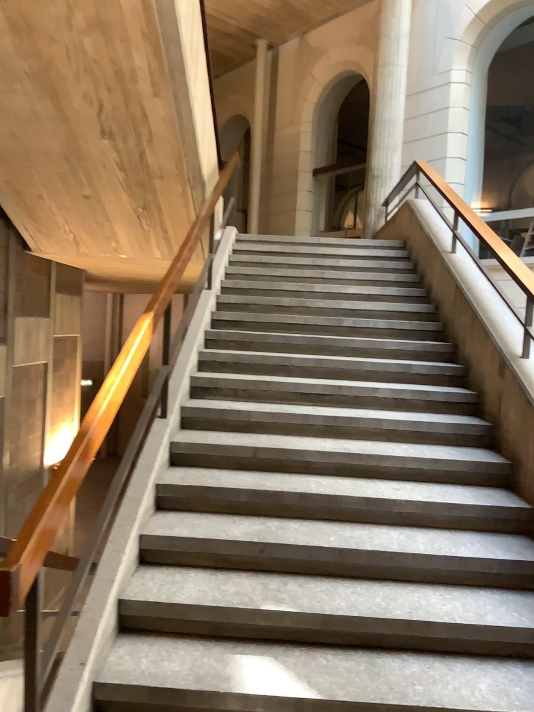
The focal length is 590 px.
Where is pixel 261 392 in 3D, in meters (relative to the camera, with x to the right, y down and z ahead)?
(-0.03, 0.30, 4.05)

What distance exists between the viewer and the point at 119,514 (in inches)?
103

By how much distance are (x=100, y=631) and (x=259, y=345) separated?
2.66 metres

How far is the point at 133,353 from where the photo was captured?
2.58 meters

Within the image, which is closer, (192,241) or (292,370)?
(192,241)

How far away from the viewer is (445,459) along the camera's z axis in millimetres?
3518

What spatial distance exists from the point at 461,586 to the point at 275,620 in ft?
2.96

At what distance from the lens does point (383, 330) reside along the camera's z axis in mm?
4820

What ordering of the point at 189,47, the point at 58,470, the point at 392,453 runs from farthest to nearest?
the point at 189,47
the point at 392,453
the point at 58,470

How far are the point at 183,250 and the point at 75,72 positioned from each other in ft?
5.99

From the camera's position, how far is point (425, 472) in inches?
134

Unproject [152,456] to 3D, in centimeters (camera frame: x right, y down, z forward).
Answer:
(-55, 52, 288)

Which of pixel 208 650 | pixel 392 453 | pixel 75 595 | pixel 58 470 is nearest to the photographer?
pixel 58 470

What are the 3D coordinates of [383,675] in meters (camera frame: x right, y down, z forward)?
(0.45, 1.25, 2.26)

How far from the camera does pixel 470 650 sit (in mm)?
2439

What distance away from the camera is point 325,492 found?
3201 millimetres

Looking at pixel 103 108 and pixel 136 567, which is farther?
pixel 103 108

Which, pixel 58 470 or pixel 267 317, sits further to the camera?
pixel 267 317

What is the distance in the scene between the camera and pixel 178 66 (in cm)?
434

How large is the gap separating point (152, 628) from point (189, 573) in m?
0.28

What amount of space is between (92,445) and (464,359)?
121 inches

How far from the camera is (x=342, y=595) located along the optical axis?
2566mm

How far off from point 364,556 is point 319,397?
4.67 feet
